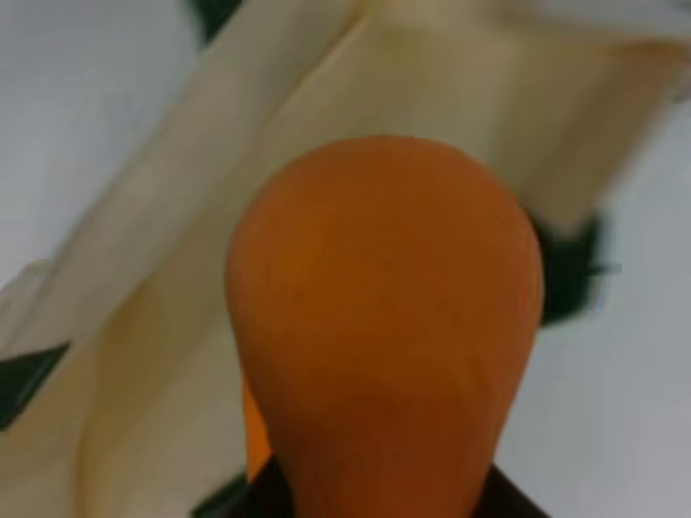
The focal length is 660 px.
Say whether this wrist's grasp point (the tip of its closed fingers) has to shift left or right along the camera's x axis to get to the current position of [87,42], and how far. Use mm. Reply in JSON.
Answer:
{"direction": "left", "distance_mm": 177}

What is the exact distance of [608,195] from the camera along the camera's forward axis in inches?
12.63

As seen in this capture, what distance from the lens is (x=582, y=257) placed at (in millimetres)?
321

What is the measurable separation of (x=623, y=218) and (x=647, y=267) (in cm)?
2.6

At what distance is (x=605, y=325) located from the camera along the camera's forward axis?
0.310m

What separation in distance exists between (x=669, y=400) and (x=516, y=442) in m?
0.070

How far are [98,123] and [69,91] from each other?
1.46 inches

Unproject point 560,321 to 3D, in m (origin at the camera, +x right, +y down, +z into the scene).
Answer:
(0.102, 0.029, 0.318)

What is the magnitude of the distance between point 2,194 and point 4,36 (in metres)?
0.117

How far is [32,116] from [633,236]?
385 mm

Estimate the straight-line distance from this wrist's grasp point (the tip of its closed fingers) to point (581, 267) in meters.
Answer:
0.230

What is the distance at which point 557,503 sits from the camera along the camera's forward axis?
30.5 centimetres

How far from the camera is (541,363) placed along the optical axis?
0.318 metres

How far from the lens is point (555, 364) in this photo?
31.5 centimetres

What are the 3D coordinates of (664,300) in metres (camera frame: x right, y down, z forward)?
(0.145, 0.019, 0.303)

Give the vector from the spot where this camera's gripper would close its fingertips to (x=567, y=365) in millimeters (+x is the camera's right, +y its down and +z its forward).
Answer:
(101, 20, 193)

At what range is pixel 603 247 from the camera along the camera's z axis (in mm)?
318

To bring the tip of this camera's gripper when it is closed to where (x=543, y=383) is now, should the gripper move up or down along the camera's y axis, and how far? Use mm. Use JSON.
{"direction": "down", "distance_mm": 29}

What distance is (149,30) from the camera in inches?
16.92

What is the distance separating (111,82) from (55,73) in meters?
0.049

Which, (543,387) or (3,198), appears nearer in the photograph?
(543,387)

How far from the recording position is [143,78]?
0.423 meters

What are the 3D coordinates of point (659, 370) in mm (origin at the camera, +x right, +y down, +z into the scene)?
(140, 50, 299)

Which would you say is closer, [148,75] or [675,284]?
[675,284]

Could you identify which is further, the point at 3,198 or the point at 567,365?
the point at 3,198
